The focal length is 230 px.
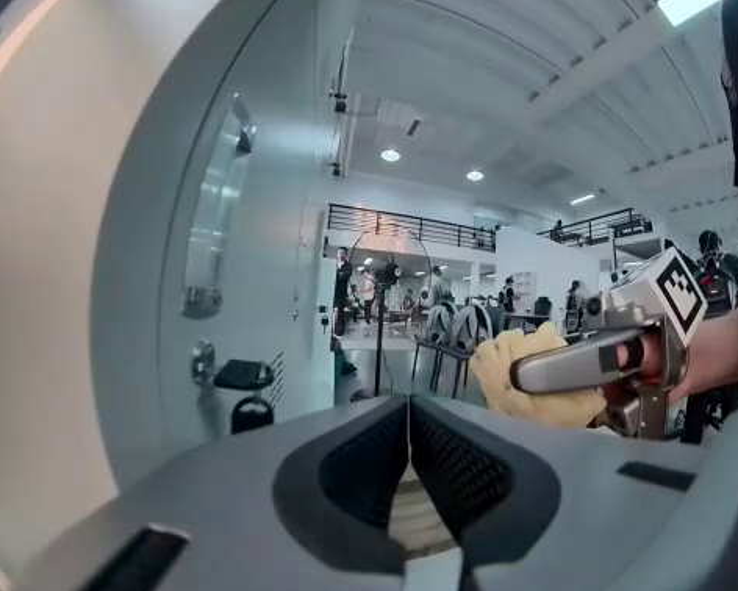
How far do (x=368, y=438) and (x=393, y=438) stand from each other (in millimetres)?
21

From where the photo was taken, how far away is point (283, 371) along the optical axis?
0.324 meters

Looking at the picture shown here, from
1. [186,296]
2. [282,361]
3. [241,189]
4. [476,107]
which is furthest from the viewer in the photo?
[476,107]

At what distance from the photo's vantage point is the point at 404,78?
130.3cm

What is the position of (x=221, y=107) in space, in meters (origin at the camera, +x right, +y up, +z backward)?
(-0.071, 0.085, -0.083)

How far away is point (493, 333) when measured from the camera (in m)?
1.788

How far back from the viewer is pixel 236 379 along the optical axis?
0.106m

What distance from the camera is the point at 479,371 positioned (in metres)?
0.176

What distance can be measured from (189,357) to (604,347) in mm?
237

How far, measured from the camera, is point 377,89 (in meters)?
1.398

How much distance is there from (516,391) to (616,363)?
76 millimetres

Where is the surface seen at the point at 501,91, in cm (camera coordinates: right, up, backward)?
(95.3, 155.5, -124.8)

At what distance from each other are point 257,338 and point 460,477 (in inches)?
7.34

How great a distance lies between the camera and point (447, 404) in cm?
9.5

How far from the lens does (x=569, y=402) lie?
0.413 ft

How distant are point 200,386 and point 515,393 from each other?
18.9 centimetres

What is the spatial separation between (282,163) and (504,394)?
0.908 feet

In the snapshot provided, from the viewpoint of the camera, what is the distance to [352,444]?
0.074 m

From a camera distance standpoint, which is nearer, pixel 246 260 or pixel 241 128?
pixel 241 128

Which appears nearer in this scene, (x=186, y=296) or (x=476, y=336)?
(x=186, y=296)

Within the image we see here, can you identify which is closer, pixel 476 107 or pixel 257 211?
pixel 257 211

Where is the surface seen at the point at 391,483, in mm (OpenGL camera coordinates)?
(8, -87, -94)

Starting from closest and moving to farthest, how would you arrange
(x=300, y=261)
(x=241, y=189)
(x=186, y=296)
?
(x=186, y=296) → (x=241, y=189) → (x=300, y=261)
